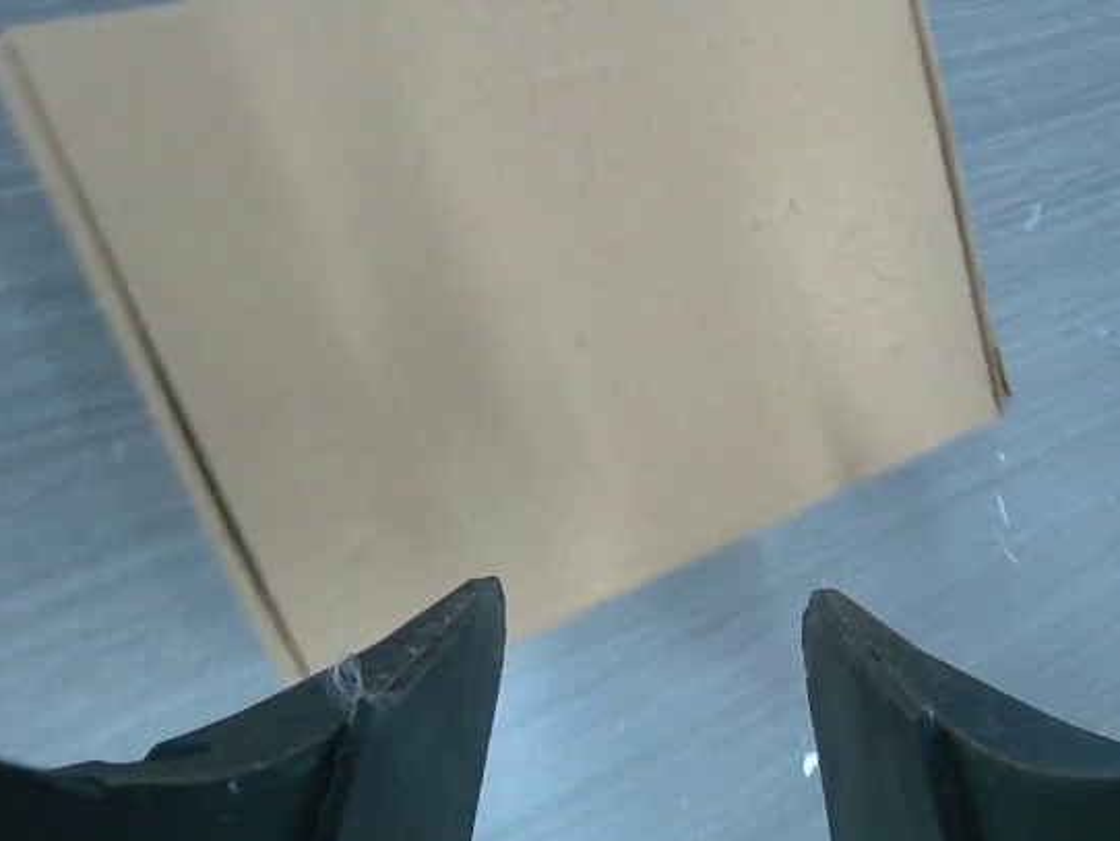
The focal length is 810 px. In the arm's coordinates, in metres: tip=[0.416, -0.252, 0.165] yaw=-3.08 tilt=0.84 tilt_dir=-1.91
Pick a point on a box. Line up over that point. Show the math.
Box: at (544, 294)
Spot straight below the gripper: (522, 520)
Gap right in the picture: about 0.007 m
Gap up in the picture: about 0.063 m
Picture right, in the arm's axes = (cos(yaw), sin(yaw)) = (cos(-3.08), sin(-3.08)) = (-0.998, -0.062)
Picture up, in the arm's axes = (-sin(yaw), cos(yaw)) = (0.062, -0.998)
Move = gap right * picture right + gap up * picture up = 0.007 * (-0.998, -0.062) + 0.063 * (0.062, -0.998) = (-0.003, -0.063) m
Goal = tip + move = (0.416, -0.252) + (-0.003, -0.063) = (0.413, -0.315) m
Distance to move = sqrt((-0.003)^2 + (-0.063)^2) = 0.063 m
Lined up already (within 0.02 m)? 0.063 >= 0.02, so no
